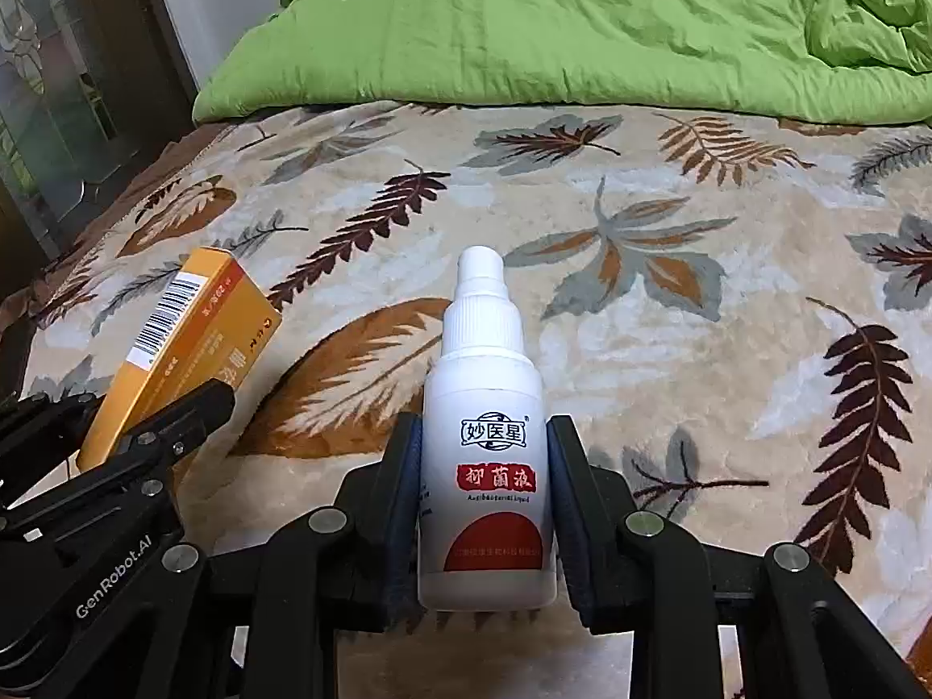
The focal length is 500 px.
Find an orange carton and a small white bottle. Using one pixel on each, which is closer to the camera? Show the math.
Orange carton: pixel (213, 322), depth ≈ 16.8 cm
Small white bottle: pixel (486, 555), depth ≈ 9.1 cm
Compare the depths: 9.1 < 16.8
Closer to the camera: small white bottle
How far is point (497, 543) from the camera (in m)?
0.093
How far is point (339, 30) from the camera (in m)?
0.605
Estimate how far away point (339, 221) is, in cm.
41.4
